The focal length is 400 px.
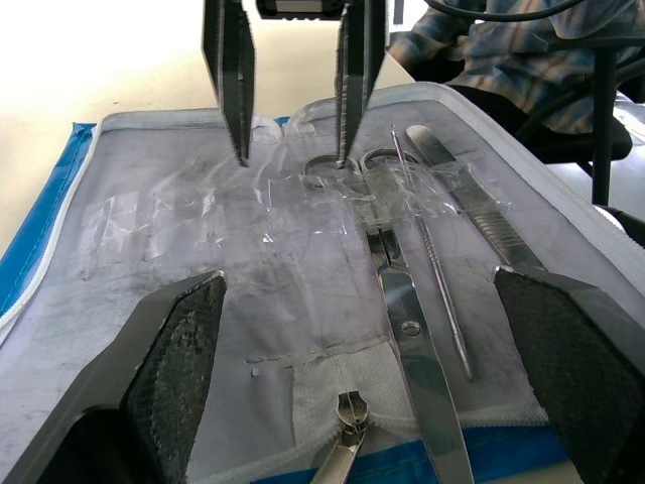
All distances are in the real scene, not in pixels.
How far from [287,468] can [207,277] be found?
41 millimetres

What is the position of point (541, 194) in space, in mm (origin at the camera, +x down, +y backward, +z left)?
(-16, -128, -70)

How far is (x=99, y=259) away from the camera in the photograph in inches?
4.71

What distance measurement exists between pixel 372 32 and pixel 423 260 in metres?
0.075

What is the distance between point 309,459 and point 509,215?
0.299 ft

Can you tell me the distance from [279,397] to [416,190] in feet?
0.269

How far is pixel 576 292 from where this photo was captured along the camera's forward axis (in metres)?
0.069

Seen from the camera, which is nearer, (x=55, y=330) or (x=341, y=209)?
(x=55, y=330)

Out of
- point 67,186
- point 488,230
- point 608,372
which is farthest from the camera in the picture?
point 67,186

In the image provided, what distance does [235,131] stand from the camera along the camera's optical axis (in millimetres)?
129

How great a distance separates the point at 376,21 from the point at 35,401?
138 mm

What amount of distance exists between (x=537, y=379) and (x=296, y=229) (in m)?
0.075

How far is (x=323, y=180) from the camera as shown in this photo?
0.468 feet

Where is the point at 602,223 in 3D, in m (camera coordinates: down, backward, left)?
(-0.005, -0.112, -0.079)

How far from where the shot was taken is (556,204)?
123 millimetres

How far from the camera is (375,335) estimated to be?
0.095 m

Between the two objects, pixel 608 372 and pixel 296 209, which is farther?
pixel 296 209

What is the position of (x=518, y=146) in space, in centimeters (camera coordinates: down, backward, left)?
(-3.5, -14.3, -7.0)

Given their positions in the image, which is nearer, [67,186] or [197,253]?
[197,253]

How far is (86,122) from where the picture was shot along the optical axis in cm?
20.8

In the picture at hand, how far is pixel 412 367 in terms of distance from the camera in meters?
0.088

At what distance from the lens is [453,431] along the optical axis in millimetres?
78

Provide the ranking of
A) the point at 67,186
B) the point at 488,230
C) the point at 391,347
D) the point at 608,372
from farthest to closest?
1. the point at 67,186
2. the point at 488,230
3. the point at 391,347
4. the point at 608,372
